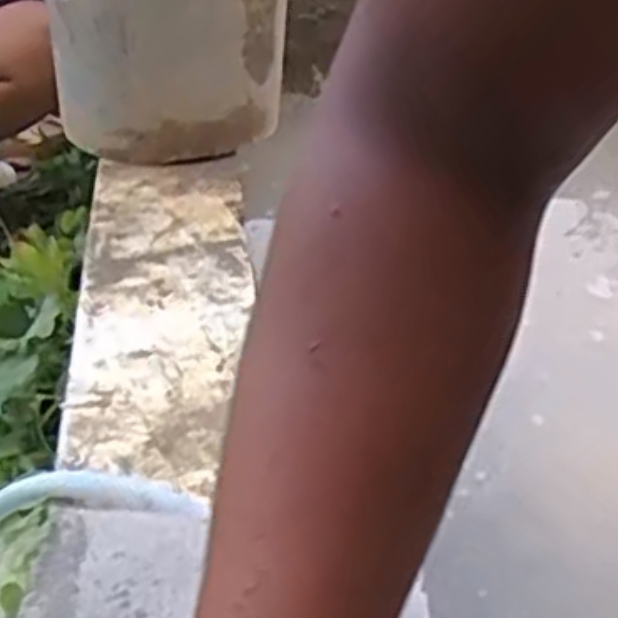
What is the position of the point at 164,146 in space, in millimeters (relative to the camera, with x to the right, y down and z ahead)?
(-164, -184, 1130)

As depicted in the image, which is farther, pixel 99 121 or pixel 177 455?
pixel 99 121

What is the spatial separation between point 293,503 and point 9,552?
58.5 centimetres

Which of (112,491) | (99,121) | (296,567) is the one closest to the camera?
(296,567)

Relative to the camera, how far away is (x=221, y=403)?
0.783 metres

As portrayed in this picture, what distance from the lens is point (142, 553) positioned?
0.518 meters

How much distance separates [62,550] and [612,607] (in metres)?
0.627

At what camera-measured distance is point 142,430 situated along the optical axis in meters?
0.758

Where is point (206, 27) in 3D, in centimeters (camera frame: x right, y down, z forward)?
(-11.1, -30.5, 107.2)

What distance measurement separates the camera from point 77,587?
0.497m

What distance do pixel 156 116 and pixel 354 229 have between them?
848mm

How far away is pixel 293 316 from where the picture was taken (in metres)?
0.306

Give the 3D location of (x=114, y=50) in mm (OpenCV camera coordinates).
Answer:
(-213, -283, 1082)

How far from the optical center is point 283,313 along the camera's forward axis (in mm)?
308

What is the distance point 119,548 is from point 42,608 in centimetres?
5.0

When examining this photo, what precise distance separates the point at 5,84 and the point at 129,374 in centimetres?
61.2

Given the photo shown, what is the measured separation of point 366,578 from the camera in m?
0.304

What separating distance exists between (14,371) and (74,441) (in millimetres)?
379

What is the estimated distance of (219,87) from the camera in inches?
43.93

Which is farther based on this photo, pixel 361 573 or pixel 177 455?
pixel 177 455

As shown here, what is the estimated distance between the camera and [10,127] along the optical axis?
1.358 meters

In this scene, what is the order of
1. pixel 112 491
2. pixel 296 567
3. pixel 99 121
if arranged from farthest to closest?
pixel 99 121 → pixel 112 491 → pixel 296 567
